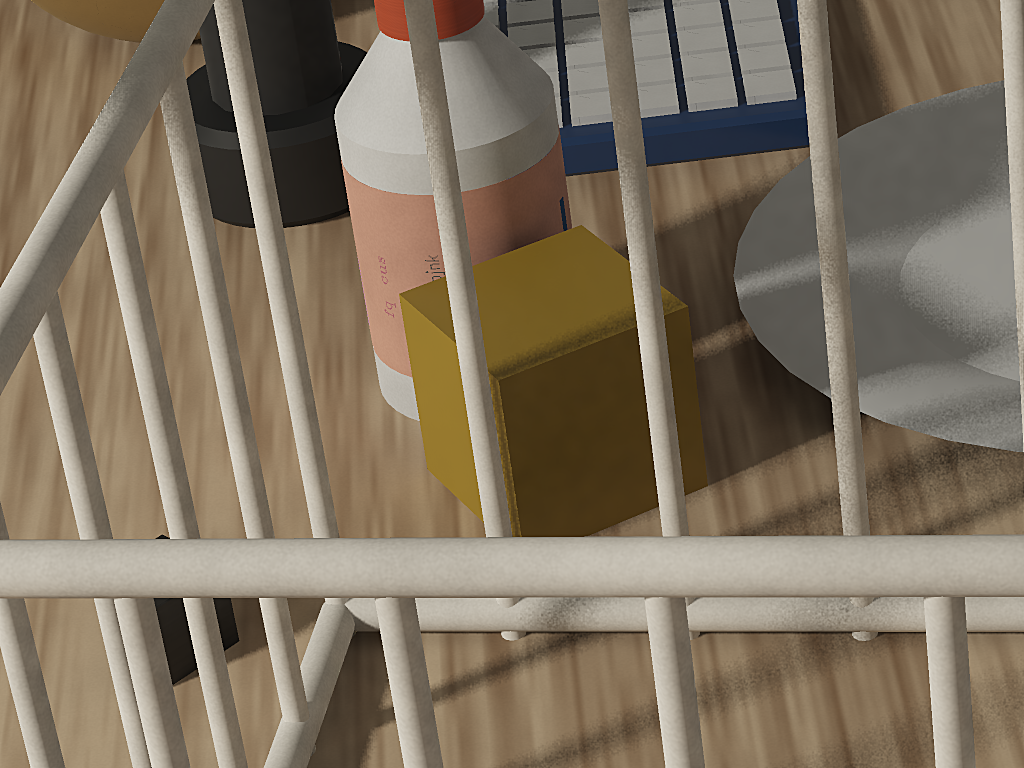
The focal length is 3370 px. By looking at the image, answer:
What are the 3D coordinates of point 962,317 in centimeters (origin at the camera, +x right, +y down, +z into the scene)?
(13.1, -1.9, 98.2)

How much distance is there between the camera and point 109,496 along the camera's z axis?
96.4cm

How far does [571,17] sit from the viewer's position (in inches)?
45.50

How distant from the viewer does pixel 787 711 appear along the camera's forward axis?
0.841m

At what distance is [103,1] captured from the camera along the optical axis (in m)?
1.173

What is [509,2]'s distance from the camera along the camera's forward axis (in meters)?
1.173

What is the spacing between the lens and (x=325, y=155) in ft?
3.520

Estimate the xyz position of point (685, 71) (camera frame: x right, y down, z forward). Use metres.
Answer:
(0.057, -0.103, 1.109)

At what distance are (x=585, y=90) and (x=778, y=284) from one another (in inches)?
5.62

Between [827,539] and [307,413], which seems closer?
[827,539]

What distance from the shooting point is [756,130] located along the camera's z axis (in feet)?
3.557

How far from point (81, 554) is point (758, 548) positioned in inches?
4.54

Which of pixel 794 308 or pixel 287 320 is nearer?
pixel 287 320

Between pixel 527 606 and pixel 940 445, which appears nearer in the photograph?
pixel 527 606

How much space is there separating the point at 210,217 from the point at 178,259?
12.26 inches

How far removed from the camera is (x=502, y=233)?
3.087 feet

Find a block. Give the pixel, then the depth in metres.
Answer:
(554, 387), 0.890 metres

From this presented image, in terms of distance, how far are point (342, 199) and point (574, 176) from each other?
0.248 feet
